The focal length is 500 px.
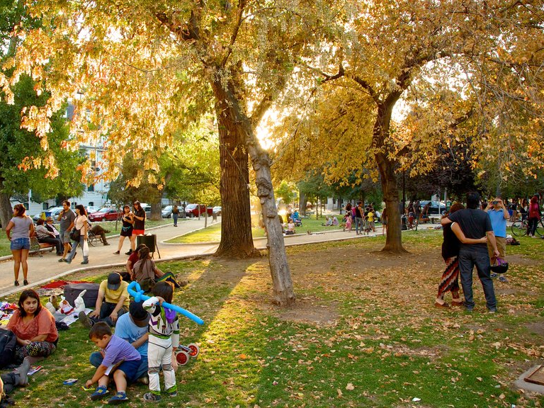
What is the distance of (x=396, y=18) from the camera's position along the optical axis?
37.5 feet

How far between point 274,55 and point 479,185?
28.6 metres

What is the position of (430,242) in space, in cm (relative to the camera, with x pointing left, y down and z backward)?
(-612, 150, -2005)

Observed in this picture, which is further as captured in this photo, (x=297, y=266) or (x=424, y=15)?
(x=297, y=266)

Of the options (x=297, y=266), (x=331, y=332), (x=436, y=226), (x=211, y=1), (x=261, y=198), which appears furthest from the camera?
(x=436, y=226)

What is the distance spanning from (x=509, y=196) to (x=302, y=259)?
32.9 m

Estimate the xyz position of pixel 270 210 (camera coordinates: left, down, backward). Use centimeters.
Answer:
(2, 12, -874)

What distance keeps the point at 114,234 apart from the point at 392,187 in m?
15.4

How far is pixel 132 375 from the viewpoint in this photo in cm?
516

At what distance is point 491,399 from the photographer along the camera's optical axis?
5078 mm

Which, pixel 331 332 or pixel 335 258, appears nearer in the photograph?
pixel 331 332

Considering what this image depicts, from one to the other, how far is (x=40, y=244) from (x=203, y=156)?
35.8 ft

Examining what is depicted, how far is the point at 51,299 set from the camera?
27.2 feet

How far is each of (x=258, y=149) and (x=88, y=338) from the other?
4.16 meters

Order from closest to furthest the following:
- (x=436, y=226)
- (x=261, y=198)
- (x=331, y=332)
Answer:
(x=331, y=332) < (x=261, y=198) < (x=436, y=226)

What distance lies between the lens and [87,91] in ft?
34.0

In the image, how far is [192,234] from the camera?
2636cm

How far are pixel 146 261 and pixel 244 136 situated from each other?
2.93 metres

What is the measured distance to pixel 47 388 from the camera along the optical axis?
513 centimetres

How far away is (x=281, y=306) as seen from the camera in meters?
8.68

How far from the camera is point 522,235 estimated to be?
22.2 meters

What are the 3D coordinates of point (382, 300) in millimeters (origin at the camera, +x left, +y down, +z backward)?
(-1998, 1763, -9345)

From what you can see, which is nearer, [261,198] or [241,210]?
[261,198]
